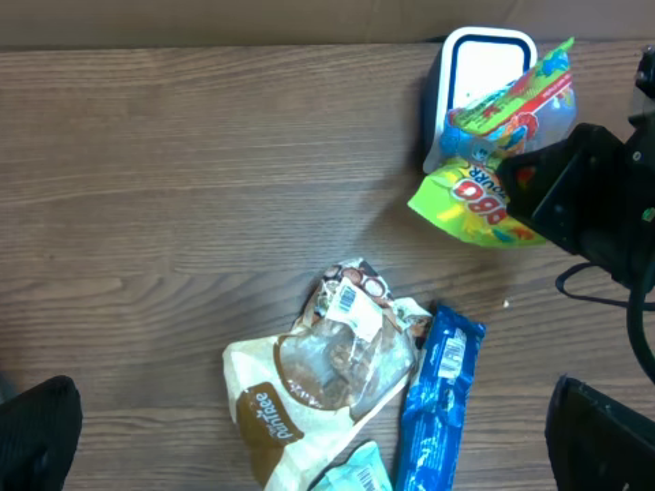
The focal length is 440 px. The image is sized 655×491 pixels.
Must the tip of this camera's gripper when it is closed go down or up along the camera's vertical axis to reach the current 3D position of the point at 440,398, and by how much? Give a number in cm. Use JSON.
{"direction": "down", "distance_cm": 10.3}

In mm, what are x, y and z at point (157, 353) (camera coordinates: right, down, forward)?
(-163, 104, 414)

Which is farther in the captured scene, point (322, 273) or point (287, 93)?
point (287, 93)

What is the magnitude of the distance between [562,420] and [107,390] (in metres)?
0.420

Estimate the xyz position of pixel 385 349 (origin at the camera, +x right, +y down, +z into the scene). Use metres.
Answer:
(0.051, 0.093, 0.398)

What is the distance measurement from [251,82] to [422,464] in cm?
41.5

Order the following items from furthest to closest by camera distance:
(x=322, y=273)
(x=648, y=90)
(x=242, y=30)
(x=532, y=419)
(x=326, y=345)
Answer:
(x=242, y=30)
(x=322, y=273)
(x=326, y=345)
(x=648, y=90)
(x=532, y=419)

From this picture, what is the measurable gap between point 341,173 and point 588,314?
11.37 inches

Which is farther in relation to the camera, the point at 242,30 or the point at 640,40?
the point at 640,40

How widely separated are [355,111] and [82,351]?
369 mm

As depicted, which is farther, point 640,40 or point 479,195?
point 640,40

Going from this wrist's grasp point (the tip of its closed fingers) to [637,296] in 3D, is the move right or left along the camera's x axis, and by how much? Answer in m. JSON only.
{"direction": "right", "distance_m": 0.167}

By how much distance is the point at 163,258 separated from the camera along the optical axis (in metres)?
0.434

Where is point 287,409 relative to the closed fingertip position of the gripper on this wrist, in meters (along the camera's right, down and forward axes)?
(-0.030, 0.107, 0.282)

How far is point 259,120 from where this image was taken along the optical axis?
473 millimetres

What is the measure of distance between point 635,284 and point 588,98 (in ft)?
1.161

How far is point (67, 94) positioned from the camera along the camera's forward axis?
0.463m

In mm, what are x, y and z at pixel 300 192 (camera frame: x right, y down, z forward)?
(-28, -54, 460)

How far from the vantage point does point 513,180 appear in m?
0.321

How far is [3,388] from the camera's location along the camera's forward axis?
39.6 centimetres

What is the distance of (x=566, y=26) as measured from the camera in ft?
1.653

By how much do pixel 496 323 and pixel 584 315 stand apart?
93 mm

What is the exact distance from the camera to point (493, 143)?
33.4 centimetres

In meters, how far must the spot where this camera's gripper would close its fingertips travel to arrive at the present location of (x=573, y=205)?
0.235

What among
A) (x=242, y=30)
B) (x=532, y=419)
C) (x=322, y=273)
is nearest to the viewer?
(x=532, y=419)

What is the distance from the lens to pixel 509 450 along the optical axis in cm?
42.2

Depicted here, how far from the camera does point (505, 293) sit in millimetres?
454
